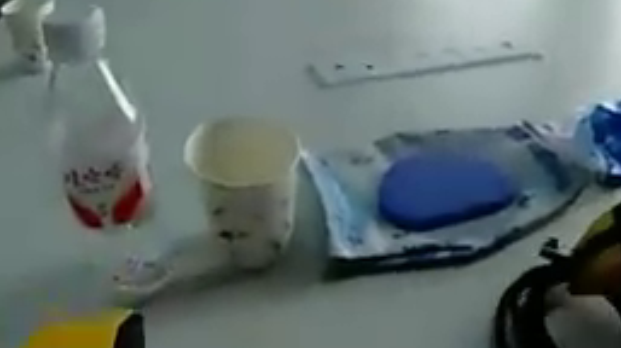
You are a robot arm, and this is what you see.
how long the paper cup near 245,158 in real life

Approximately 3.7 inches.

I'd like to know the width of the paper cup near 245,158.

Approximately 2.1 inches.

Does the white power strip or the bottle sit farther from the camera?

The white power strip.

